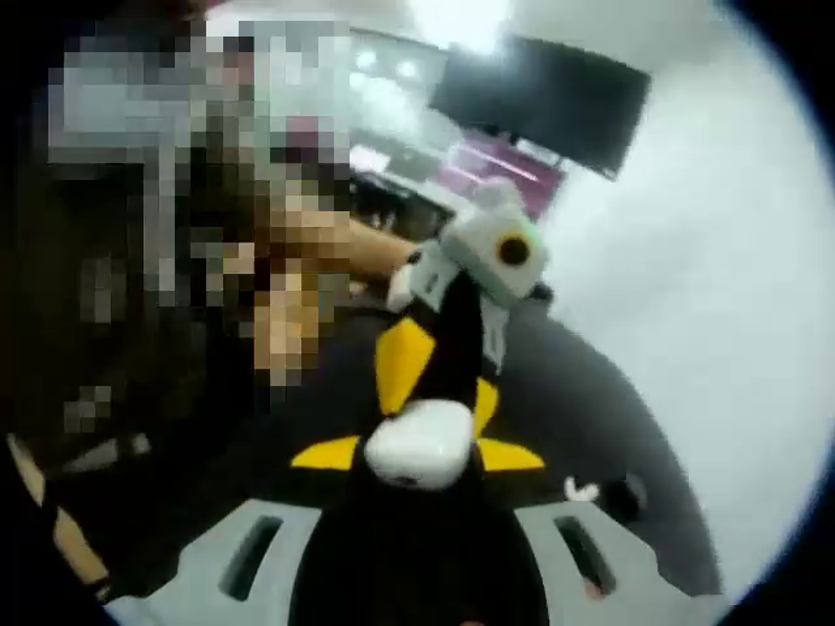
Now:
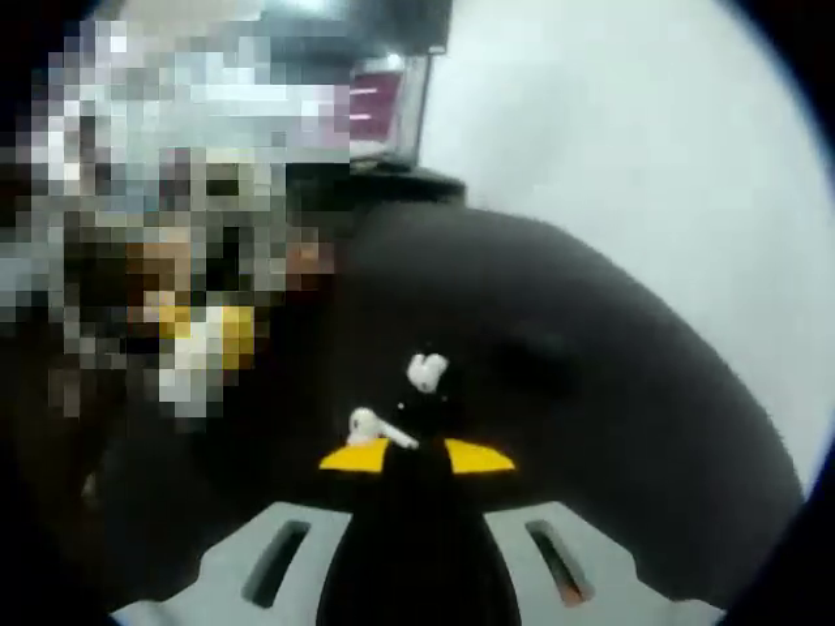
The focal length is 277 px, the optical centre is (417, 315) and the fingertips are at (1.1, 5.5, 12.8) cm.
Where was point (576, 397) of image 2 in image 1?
[639, 524]
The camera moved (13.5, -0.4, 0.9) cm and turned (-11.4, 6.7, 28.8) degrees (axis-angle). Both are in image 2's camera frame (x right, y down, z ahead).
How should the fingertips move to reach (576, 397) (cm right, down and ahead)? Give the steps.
Same point in image 1: (639, 524)
Lens distortion: too large to triangulate
Depth ≈ 15.9 cm
Right of the camera ≈ 10.7 cm
Down from the camera ≈ 5.5 cm
Offset = (right, down, depth) − fingertips = (10.7, 5.5, 15.9) − (1.1, 5.5, 12.8) = (9.6, 0.0, 3.1) cm
Is that point where the fingertips would close? no
